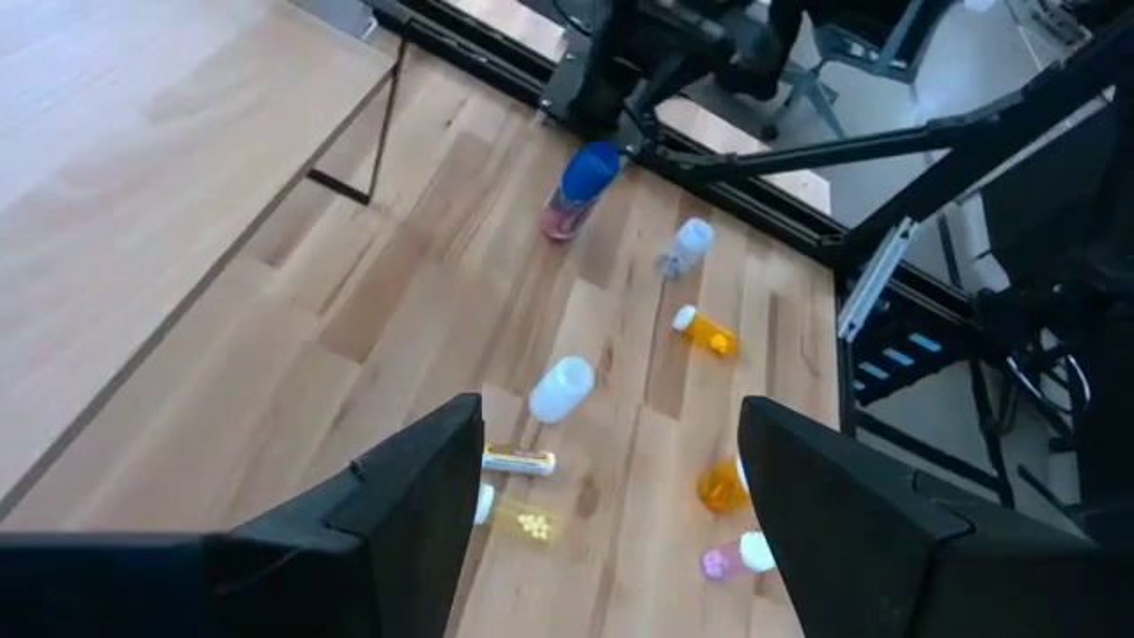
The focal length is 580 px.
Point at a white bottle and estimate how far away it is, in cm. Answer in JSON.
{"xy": [691, 245], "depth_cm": 57.1}
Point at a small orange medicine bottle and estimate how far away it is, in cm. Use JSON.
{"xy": [695, 325], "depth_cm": 56.5}
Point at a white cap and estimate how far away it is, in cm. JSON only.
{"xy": [564, 387], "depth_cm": 42.4}
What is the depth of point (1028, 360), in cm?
225.4
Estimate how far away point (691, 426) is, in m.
0.519
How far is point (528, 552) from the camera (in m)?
0.407
